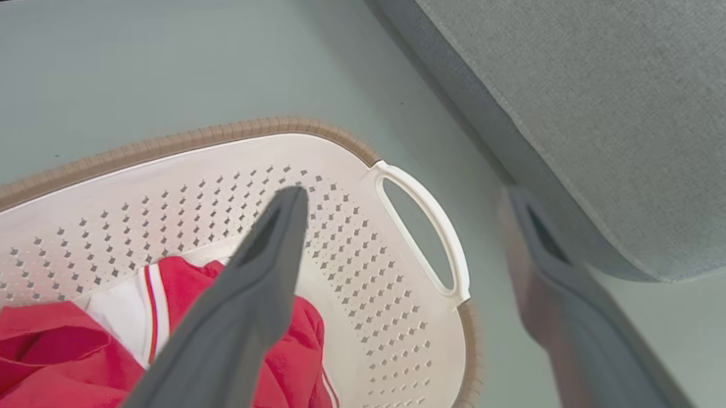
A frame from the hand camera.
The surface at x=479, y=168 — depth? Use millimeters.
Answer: 581 mm
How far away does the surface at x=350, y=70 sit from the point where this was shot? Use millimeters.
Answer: 571 mm
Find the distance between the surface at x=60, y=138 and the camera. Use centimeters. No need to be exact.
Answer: 42 cm
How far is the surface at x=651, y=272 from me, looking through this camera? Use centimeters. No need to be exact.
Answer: 45 cm
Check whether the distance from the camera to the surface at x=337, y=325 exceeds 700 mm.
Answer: nope
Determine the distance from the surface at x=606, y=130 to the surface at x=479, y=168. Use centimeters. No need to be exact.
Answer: 20 cm
